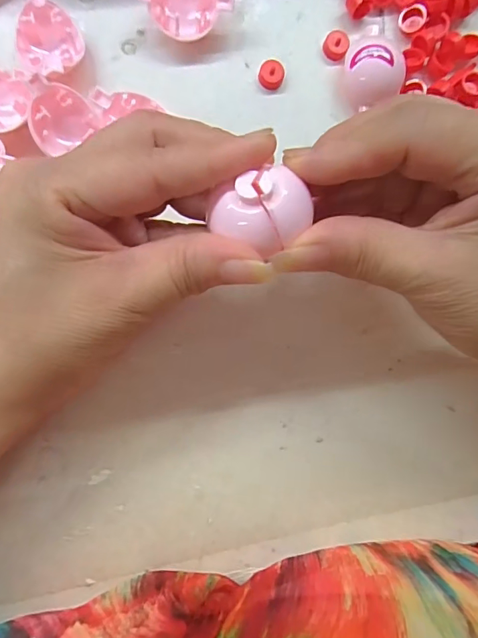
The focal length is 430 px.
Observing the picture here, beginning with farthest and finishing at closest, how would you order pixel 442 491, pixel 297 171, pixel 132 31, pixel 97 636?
1. pixel 442 491
2. pixel 132 31
3. pixel 97 636
4. pixel 297 171

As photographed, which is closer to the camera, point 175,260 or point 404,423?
point 175,260

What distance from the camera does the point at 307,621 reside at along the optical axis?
182mm

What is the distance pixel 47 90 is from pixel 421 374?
0.724ft

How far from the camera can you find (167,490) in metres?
0.212

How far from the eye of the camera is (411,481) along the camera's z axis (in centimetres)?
22.6

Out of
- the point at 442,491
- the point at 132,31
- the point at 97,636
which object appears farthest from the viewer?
the point at 442,491

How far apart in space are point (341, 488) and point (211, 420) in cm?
7.5

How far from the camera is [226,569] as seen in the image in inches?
8.62

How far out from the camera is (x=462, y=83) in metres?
0.214

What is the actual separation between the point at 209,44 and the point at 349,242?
136 mm

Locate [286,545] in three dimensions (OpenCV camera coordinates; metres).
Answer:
(0.024, 0.115, 0.221)

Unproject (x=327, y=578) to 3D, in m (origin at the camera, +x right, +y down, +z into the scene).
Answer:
(0.040, 0.118, 0.197)

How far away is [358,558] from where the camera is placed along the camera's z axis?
0.658 ft

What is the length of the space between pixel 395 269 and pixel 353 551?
0.464ft

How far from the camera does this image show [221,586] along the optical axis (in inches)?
8.00

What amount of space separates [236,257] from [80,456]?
0.134m

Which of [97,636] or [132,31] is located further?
[132,31]

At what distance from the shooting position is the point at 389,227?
14.2 centimetres

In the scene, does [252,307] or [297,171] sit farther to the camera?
[252,307]

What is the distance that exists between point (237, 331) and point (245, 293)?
0.064 feet

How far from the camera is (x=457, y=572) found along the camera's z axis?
0.195 m

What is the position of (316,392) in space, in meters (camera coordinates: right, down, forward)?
(0.040, 0.037, 0.221)
